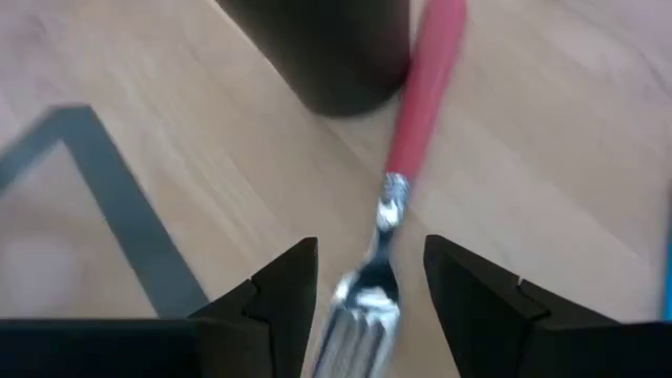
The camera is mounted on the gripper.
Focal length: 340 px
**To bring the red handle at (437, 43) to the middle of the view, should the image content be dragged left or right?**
left

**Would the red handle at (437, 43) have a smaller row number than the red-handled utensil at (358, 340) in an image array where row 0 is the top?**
yes

